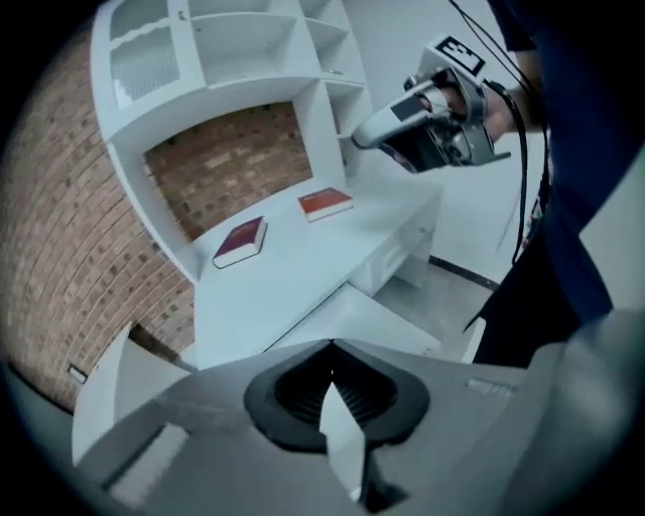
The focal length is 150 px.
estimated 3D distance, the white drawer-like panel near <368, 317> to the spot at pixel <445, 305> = 101.7 cm
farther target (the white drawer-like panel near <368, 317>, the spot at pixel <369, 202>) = the spot at pixel <369, 202>
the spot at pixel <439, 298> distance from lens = 101.4 cm
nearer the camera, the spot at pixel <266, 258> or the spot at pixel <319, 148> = the spot at pixel <266, 258>
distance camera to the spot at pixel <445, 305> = 96.2 cm
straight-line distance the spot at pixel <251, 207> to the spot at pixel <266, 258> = 37.4 cm
